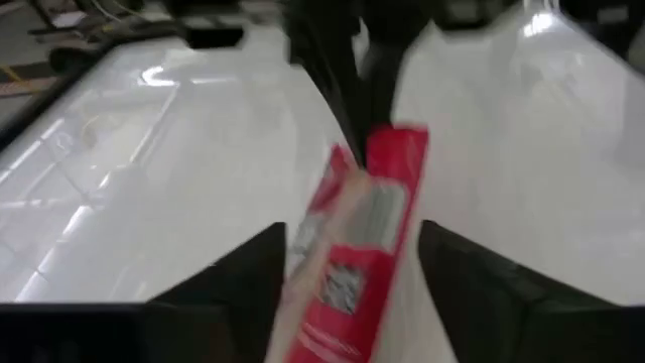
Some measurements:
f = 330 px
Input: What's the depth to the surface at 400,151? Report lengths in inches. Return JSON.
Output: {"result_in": 5.6}
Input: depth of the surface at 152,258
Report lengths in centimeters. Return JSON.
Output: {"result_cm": 25.2}
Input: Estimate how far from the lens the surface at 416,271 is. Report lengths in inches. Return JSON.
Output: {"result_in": 8.4}
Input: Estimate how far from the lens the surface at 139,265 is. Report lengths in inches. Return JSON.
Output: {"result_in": 9.8}
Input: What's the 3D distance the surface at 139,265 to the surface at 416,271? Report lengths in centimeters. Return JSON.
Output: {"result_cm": 20.5}
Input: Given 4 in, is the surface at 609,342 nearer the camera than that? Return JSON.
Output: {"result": true}
